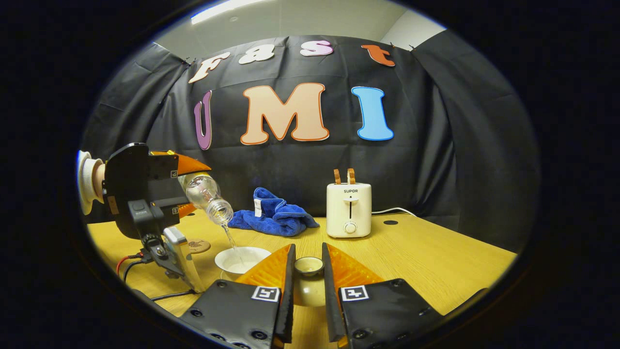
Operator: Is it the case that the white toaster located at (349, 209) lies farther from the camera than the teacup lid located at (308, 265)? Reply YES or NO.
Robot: YES
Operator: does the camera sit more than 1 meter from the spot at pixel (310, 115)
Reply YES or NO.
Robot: NO
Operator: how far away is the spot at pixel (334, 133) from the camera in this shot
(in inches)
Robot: Its depth is about 24.2 inches.
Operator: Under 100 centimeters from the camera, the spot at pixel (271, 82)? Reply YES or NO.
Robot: YES
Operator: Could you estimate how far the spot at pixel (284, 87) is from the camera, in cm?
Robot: 61.6 centimeters or so.
